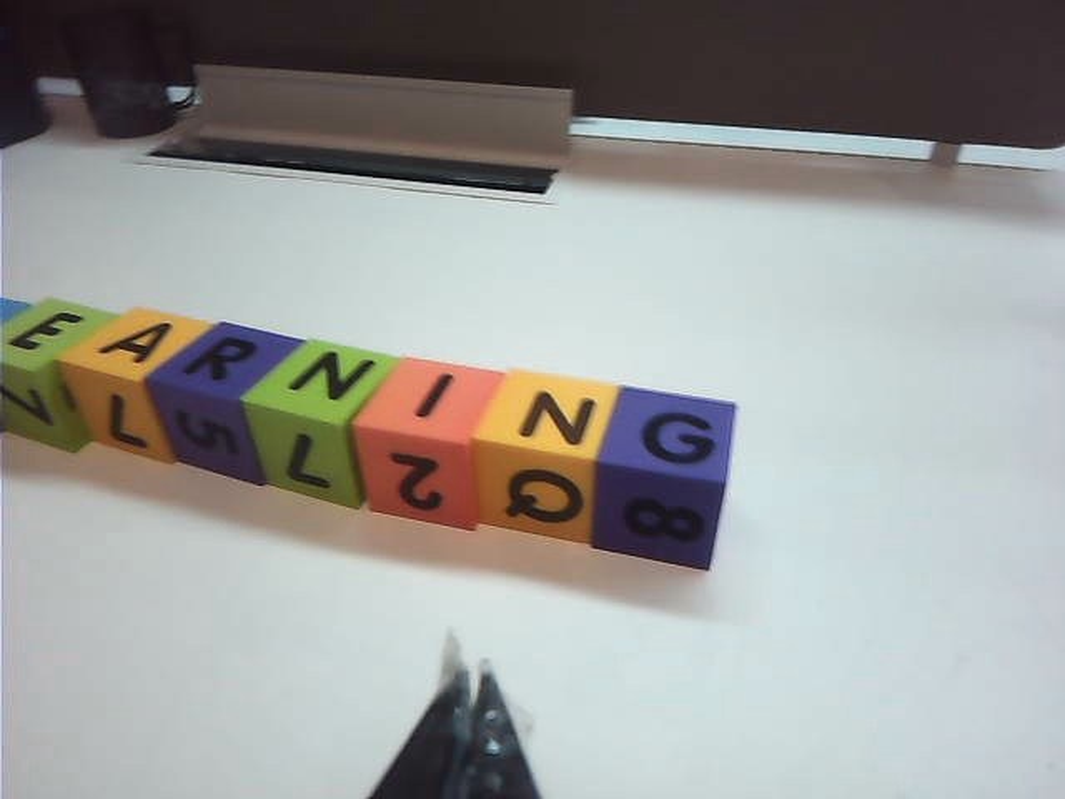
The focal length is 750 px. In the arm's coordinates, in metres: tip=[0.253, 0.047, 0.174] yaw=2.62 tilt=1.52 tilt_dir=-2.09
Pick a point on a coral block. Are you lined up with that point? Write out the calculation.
Coral block: at (416, 425)
Spot straight below the gripper: below the image
Error right in the image ≈ -0.048 m
Error up in the image ≈ 0.189 m
Image right, in the arm's axes = (cos(yaw), sin(yaw)) = (cos(2.62), sin(2.62)) = (-0.867, 0.498)
Image up, in the arm's axes = (-sin(yaw), cos(yaw)) = (-0.498, -0.867)
Move = error right · image right + error up · image up = -0.048 · (-0.867, 0.498) + 0.189 · (-0.498, -0.867) = (-0.053, -0.188) m
Target = tip + move = (0.253, 0.047) + (-0.053, -0.188) = (0.200, -0.141) m
Distance to move = √((-0.053)² + (-0.188)²) = 0.195 m
Lined up (within 0.02 m)? 0.195 ≥ 0.02, so no
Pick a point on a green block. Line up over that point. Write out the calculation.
Green block: at (302, 406)
Spot straight below the gripper: below the image
Error right in the image ≈ -0.098 m
Error up in the image ≈ 0.200 m
Image right, in the arm's axes = (cos(yaw), sin(yaw)) = (cos(2.62), sin(2.62)) = (-0.867, 0.498)
Image up, in the arm's axes = (-sin(yaw), cos(yaw)) = (-0.498, -0.867)
Move = error right · image right + error up · image up = -0.098 · (-0.867, 0.498) + 0.200 · (-0.498, -0.867) = (-0.015, -0.222) m
Target = tip + move = (0.253, 0.047) + (-0.015, -0.222) = (0.238, -0.175) m
Distance to move = √((-0.015)² + (-0.222)²) = 0.223 m
Lined up already (within 0.02 m)? 0.223 ≥ 0.02, so no
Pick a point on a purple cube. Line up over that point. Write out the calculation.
Purple cube: at (668, 445)
Spot straight below the gripper: below the image
Error right in the image ≈ 0.054 m
Error up in the image ≈ 0.180 m
Image right, in the arm's axes = (cos(yaw), sin(yaw)) = (cos(2.62), sin(2.62)) = (-0.867, 0.498)
Image up, in the arm's axes = (-sin(yaw), cos(yaw)) = (-0.498, -0.867)
Move = error right · image right + error up · image up = 0.054 · (-0.867, 0.498) + 0.180 · (-0.498, -0.867) = (-0.136, -0.129) m
Target = tip + move = (0.253, 0.047) + (-0.136, -0.129) = (0.117, -0.082) m
Distance to move = √((-0.136)² + (-0.129)²) = 0.187 m
Lined up already (within 0.02 m)? 0.187 ≥ 0.02, so no
